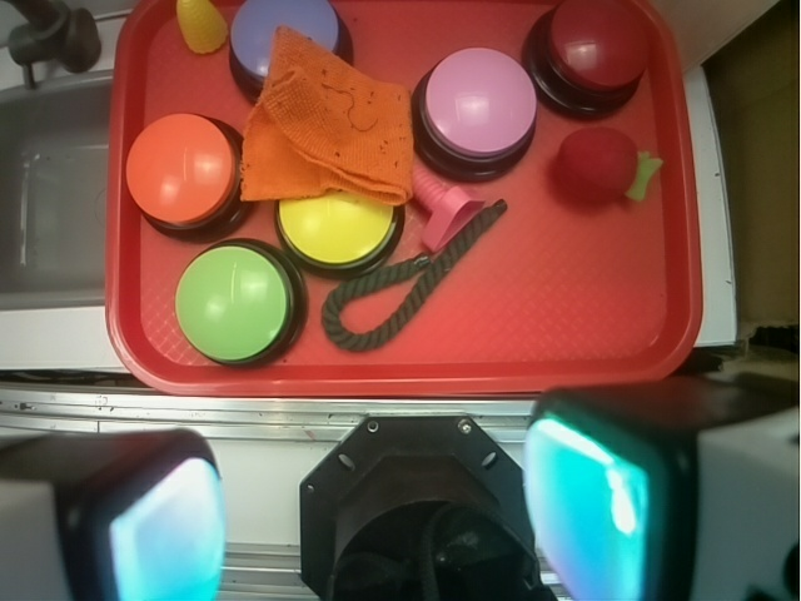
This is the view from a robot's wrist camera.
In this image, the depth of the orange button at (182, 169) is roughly 0.25 meters.
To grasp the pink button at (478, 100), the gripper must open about 0.07 meters.
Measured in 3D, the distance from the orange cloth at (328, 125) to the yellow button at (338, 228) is 0.06 meters.
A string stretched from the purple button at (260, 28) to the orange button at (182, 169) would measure 0.11 meters.
